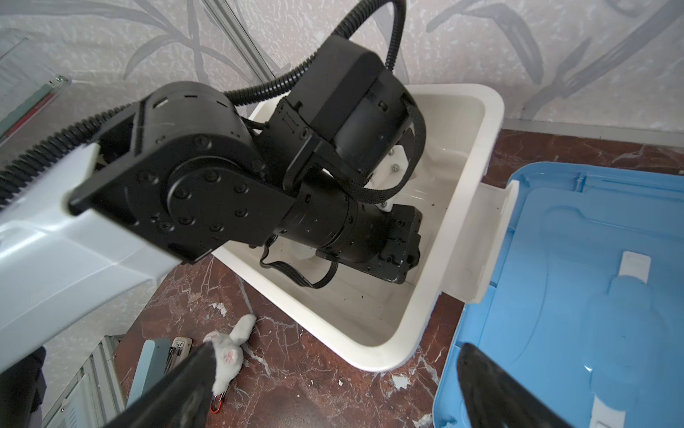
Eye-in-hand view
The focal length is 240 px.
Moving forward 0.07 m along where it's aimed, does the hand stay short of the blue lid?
yes
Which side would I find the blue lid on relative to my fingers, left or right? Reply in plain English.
I'd say right.
